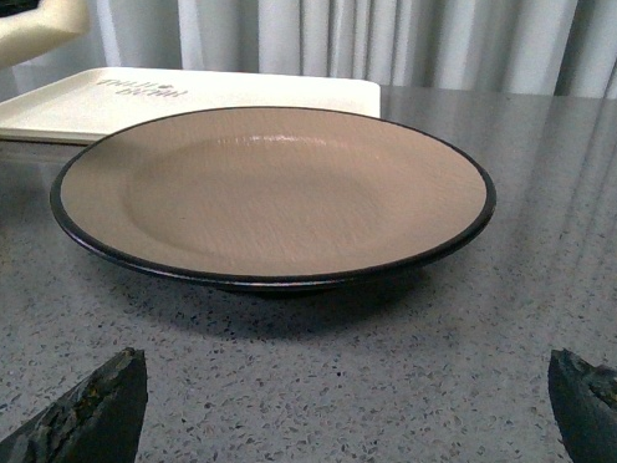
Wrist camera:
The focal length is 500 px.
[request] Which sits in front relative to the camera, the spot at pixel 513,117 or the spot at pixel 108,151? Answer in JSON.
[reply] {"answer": "spot at pixel 108,151"}
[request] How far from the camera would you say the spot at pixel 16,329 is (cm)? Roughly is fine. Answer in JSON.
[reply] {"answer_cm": 22}
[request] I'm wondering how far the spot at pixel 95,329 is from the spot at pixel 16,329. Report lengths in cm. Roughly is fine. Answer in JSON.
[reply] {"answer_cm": 4}
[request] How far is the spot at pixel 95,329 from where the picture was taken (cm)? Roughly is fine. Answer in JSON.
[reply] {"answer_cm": 22}
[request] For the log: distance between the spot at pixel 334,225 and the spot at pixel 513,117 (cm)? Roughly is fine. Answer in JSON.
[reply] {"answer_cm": 38}
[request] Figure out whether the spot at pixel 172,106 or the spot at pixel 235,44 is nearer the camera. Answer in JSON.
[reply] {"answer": "spot at pixel 172,106"}
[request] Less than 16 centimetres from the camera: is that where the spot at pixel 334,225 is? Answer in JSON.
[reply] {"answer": false}
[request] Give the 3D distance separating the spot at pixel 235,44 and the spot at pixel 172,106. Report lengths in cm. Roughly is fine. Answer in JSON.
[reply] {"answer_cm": 18}
